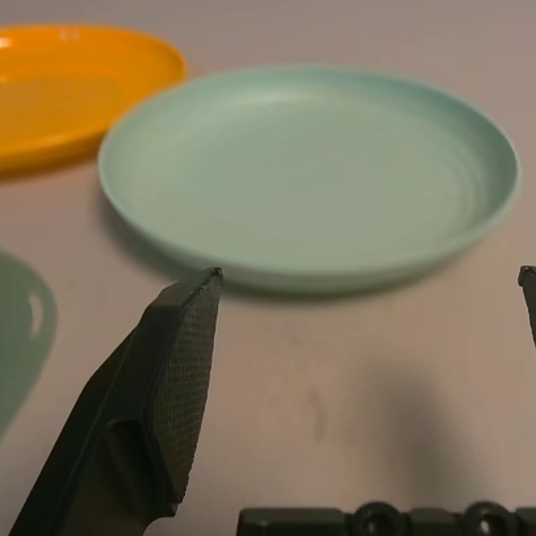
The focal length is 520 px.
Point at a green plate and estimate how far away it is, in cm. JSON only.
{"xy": [309, 170], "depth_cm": 26.2}
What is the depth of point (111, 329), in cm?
18.4
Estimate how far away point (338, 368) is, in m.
0.178
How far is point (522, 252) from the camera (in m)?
0.226
